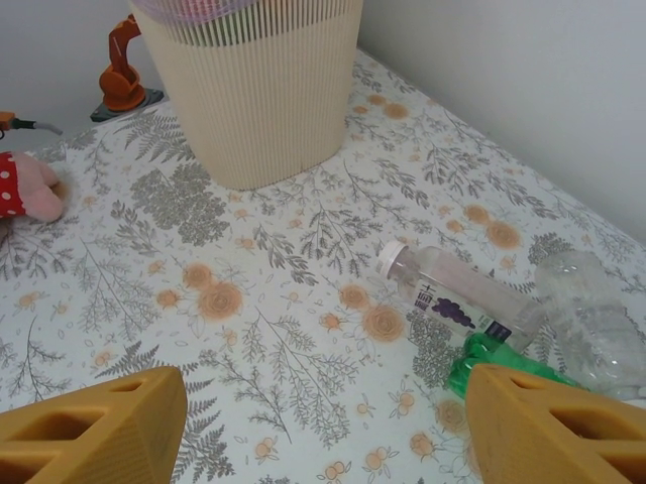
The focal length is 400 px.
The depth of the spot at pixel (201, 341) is 39.5 centimetres.
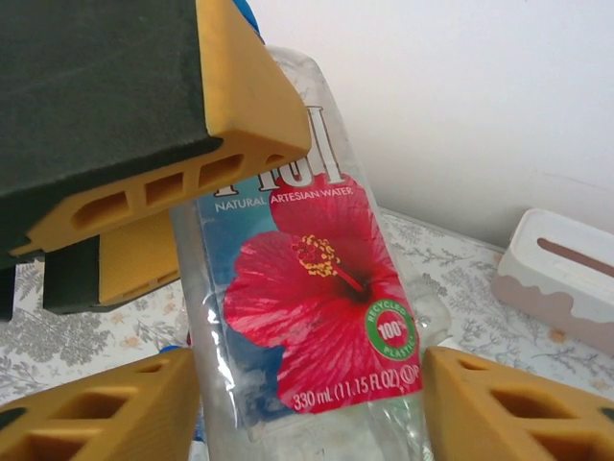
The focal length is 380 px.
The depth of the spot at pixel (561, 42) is 43.4 centimetres.
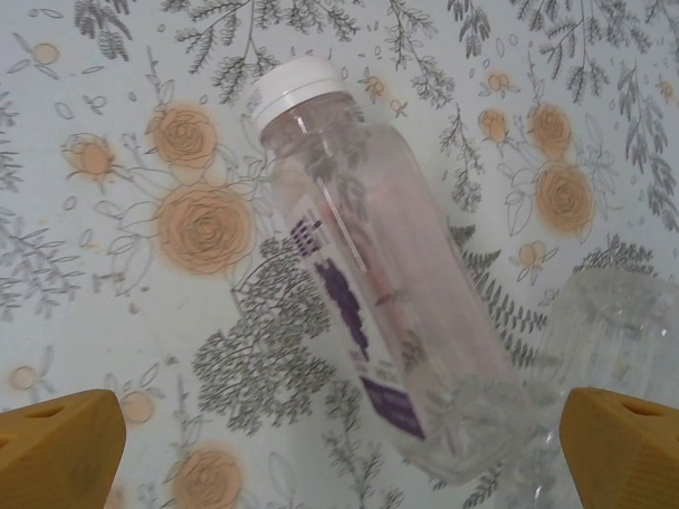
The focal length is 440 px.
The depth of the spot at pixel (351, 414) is 19.8 centimetres.
